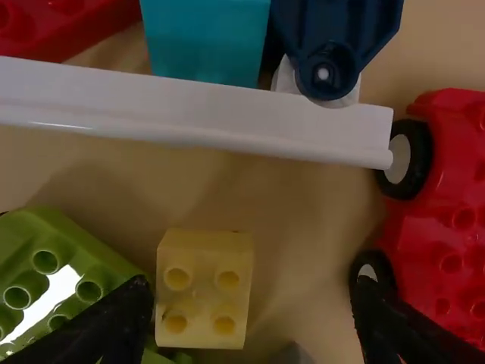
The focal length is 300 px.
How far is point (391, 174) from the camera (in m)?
0.10
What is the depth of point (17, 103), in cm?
6.7
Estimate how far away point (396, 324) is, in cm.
6.7
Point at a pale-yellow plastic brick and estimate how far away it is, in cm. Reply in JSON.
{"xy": [204, 267], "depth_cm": 9.9}
